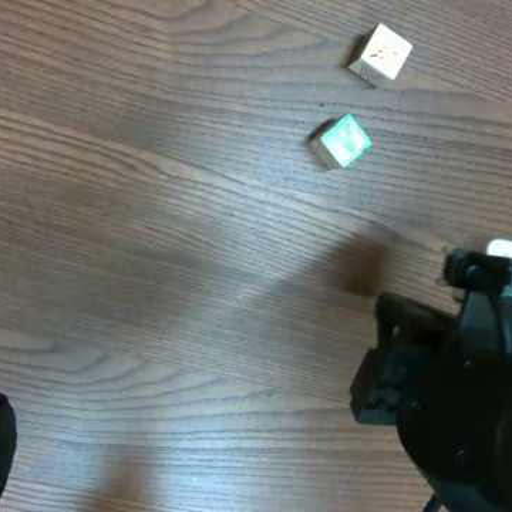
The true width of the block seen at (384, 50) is 3.5 cm.
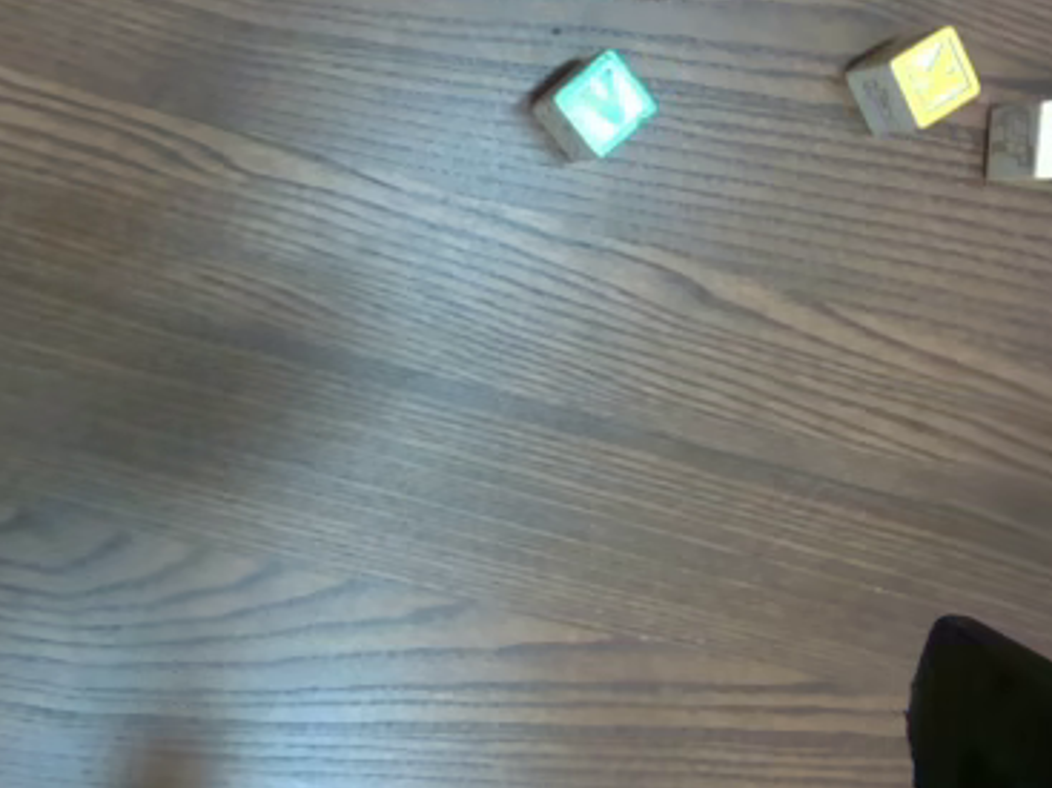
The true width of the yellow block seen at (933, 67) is 3.0 cm.
